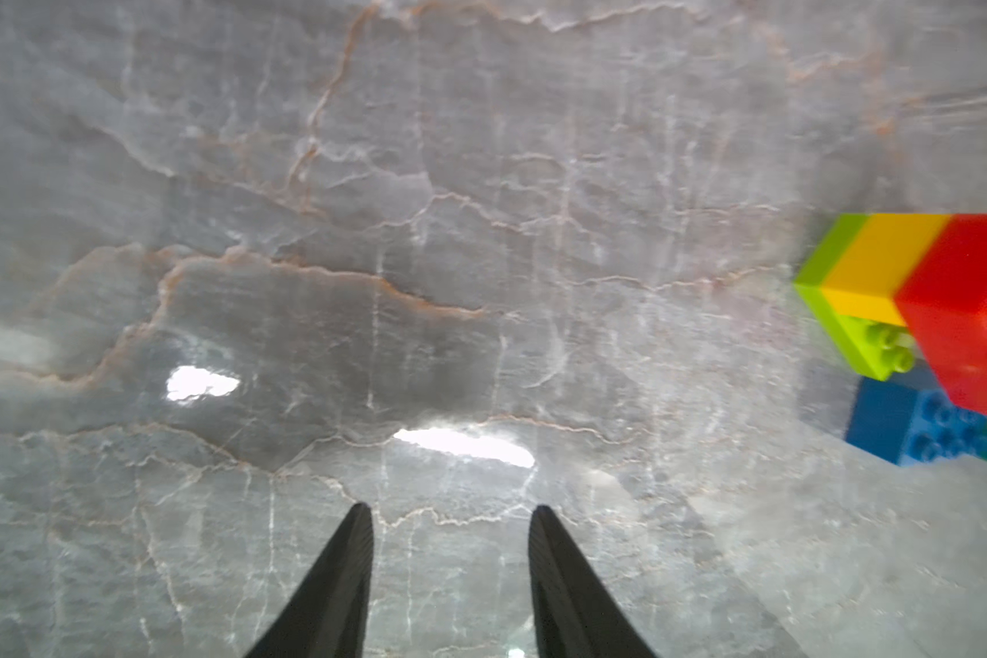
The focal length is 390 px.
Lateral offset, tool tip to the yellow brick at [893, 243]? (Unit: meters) Centering the tool tip on the yellow brick at [893, 243] calls for a sideways translation of 0.151 m right.
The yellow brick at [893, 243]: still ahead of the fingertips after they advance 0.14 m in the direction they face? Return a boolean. false
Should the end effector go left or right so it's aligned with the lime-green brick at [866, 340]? Measured against the claw, the lime-green brick at [866, 340] lies right.
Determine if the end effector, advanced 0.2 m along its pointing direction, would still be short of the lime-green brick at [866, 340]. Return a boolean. false
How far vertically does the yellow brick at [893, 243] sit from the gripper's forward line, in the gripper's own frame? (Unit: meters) Aligning the fingers with the yellow brick at [893, 243], as seen in the wrist camera, takes a vertical move of 0.049 m up.
